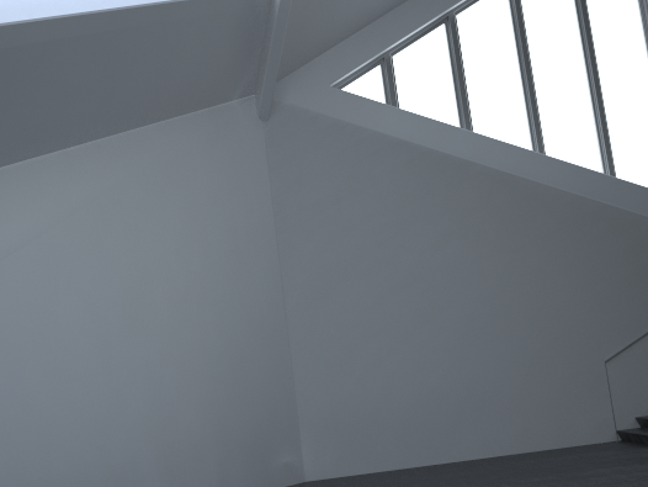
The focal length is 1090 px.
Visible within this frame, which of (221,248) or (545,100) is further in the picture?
(545,100)

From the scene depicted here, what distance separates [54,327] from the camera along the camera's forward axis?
12.3m

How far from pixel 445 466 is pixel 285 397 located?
2602 mm

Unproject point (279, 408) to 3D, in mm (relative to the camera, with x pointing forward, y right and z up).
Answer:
(16180, -670, -2432)

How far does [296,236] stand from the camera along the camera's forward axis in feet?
55.9

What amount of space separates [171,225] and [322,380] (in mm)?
3769

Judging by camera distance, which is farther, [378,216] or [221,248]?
[378,216]

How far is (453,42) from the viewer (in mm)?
18984

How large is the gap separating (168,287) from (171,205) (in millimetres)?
1165

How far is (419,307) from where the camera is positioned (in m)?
17.5

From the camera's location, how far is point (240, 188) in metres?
16.3

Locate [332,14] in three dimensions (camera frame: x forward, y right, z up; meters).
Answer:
(17.04, 0.12, 3.57)

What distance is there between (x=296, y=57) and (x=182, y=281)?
4.55m

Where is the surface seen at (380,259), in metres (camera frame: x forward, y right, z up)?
(17.40, 0.87, -0.25)

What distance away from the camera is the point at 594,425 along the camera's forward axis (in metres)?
18.1

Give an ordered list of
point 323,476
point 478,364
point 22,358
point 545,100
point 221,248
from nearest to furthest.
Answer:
point 22,358 → point 221,248 → point 323,476 → point 478,364 → point 545,100

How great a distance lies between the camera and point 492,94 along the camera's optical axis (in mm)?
19176

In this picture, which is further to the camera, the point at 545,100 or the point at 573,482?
the point at 545,100

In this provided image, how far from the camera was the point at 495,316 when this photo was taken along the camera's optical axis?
17.9 metres

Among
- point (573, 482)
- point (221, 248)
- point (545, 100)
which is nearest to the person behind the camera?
point (573, 482)

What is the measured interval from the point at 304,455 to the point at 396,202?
13.9 feet

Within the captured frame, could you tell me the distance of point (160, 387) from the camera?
13841 mm

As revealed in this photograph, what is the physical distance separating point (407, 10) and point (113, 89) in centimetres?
657
